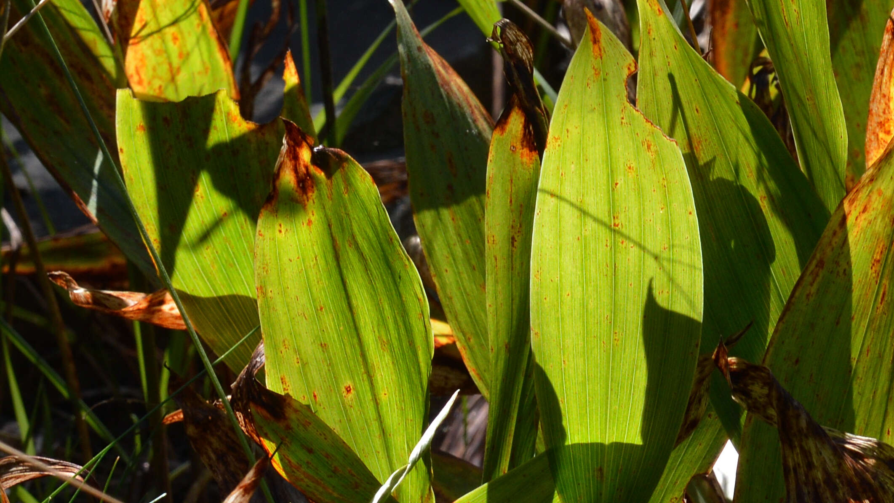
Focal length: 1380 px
**Please tell me the depth of the brown papery leaf fragment seen at [124, 302] as seen from the camera. Use centimeters. Use a full sentence.**
Seen from the camera, the brown papery leaf fragment seen at [124, 302] lies at a depth of 46cm.

**Please tell me the depth of the leaf with rust spots seen at [610, 305] as seen from the camera. Use centimeters. Use a full sentence.**
Seen from the camera, the leaf with rust spots seen at [610, 305] lies at a depth of 36cm.

**Please tell me the depth of the point at [786, 260] as seen from the camera. Use centimeters. Use a full sentence.**
Seen from the camera, the point at [786, 260] lies at a depth of 40cm.

**Please tell me the depth of the point at [622, 403] as seen from the camera. Use centimeters. Use a full sentence.**
Seen from the camera, the point at [622, 403] lies at a depth of 36cm.

**Please tell me the depth of the point at [211, 282] as seen from the camera. Use centimeters. Use a full sentence.**
Seen from the camera, the point at [211, 282] lies at a depth of 44cm.

**Please tell me the depth of the point at [158, 49] as seen from the camera. Use centimeters. Use a full sentence.**
Seen from the camera, the point at [158, 49] lies at a depth of 49cm.

**The leaf with rust spots seen at [610, 305] from the brown papery leaf fragment seen at [124, 302], distance, in centimeters? Use a full sentence.**
In the real scene, the leaf with rust spots seen at [610, 305] and the brown papery leaf fragment seen at [124, 302] are separated by 19cm, point to point.

